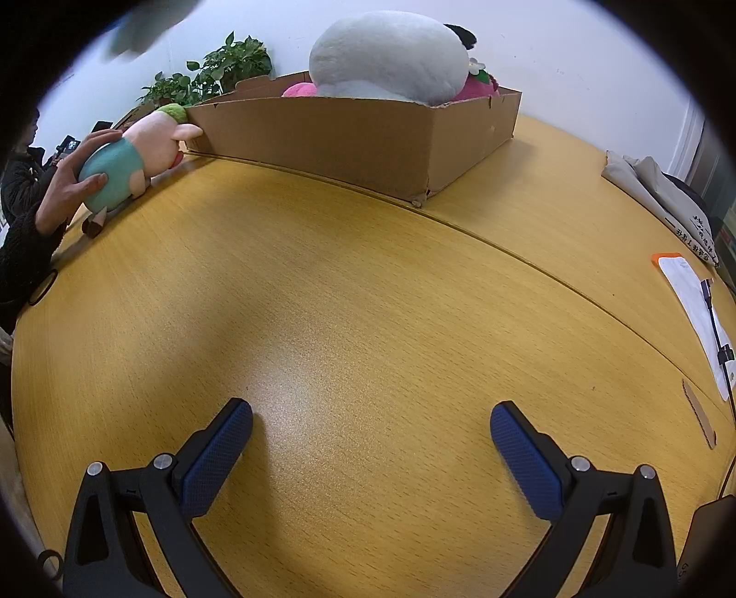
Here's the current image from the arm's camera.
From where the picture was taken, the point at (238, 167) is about 28.2 centimeters away.
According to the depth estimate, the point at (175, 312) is 15.5 centimeters from the camera.
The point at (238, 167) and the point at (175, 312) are 22.1 centimeters apart.
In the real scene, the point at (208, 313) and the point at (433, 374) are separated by 13.4 centimeters, point to point.
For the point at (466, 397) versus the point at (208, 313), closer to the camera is the point at (466, 397).
